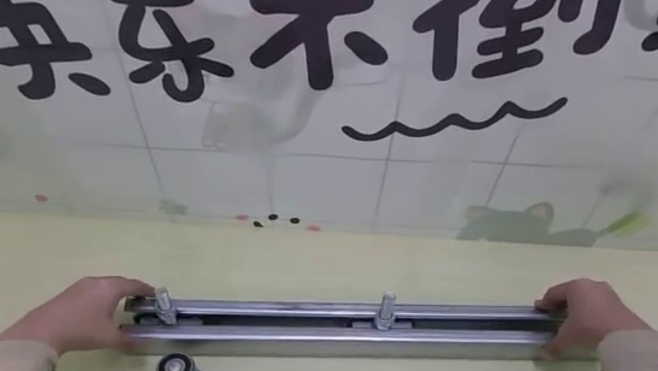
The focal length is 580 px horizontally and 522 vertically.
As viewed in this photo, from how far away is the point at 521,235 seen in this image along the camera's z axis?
2.248ft

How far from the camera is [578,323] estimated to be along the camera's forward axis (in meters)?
0.51

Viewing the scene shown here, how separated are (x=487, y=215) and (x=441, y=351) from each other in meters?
0.18

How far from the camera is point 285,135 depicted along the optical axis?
57.0 centimetres

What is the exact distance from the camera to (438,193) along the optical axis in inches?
24.82

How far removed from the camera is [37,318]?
44.3 centimetres

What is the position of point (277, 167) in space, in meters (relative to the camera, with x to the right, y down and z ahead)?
(-0.054, -0.019, 0.608)

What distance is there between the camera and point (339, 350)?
1.834ft

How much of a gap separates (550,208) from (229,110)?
14.49 inches

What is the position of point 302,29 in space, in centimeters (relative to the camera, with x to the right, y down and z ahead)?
(-2.1, -13.3, 47.6)

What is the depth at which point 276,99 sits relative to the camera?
535 millimetres

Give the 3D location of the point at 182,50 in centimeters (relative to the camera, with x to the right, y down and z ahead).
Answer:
(-12.0, -12.1, 49.8)

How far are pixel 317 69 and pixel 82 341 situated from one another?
12.29 inches

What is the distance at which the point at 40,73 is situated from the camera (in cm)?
52.0

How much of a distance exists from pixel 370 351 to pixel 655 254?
1.234ft

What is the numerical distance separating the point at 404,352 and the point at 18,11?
1.536ft

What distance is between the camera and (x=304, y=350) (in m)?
0.56

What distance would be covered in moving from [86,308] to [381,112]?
31.6 centimetres
